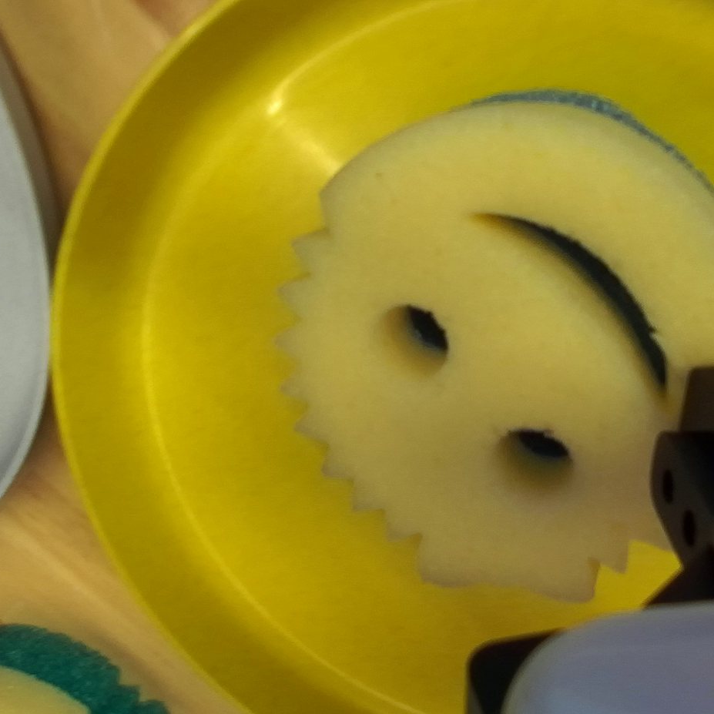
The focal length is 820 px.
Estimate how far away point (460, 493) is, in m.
0.18
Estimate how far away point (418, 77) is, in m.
0.18
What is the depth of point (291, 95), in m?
0.19
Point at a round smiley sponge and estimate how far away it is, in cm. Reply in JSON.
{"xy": [532, 278], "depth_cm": 14.9}
